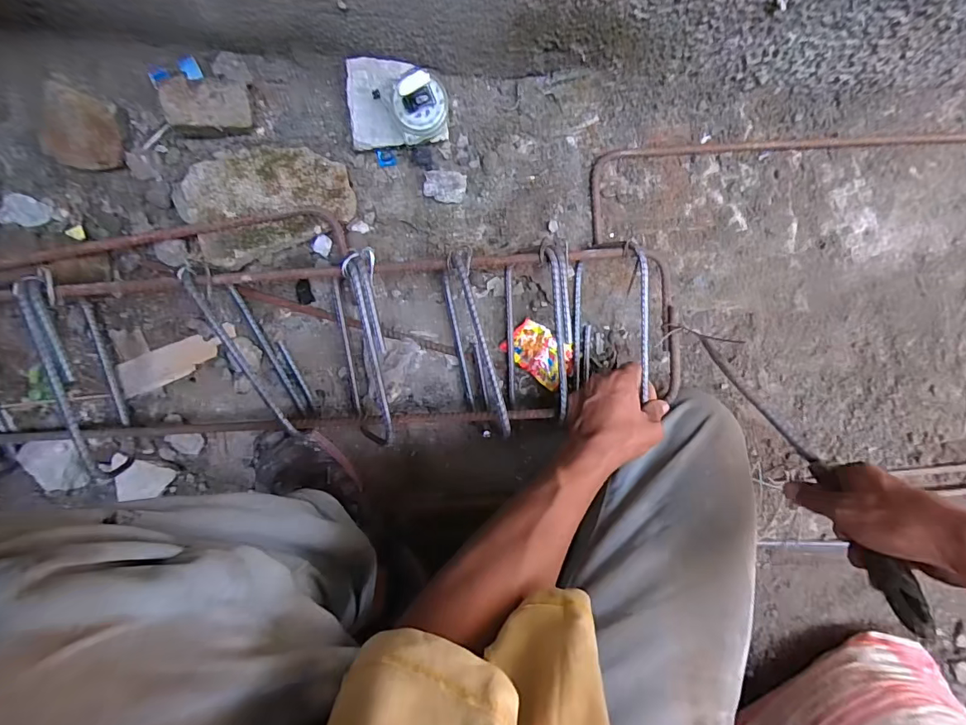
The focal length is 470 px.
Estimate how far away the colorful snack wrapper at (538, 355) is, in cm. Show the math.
Edges: (513, 332), (571, 375)
Actual span ≈ 9.2 cm
Span in the image = sqrt((571 - 513)^2 + (375 - 332)^2) = 72 px
Distance = focal length * actual span / span in the image = 470 * 9.2 / 72 = 60.1 cm
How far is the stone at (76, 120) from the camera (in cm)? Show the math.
Edges: (81, 89), (81, 170)
Actual span ≈ 8.4 cm
Span in the image = 170 - 89 = 81 px
Distance = focal length * actual span / span in the image = 470 * 8.4 / 81 = 48.7 cm
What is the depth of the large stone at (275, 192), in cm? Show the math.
Edges: (198, 237), (349, 173)
Actual span ≈ 18.1 cm
Span in the image = sqrt((349 - 198)^2 + (237 - 173)^2) = 164 px
Distance = focal length * actual span / span in the image = 470 * 18.1 / 164 = 51.9 cm
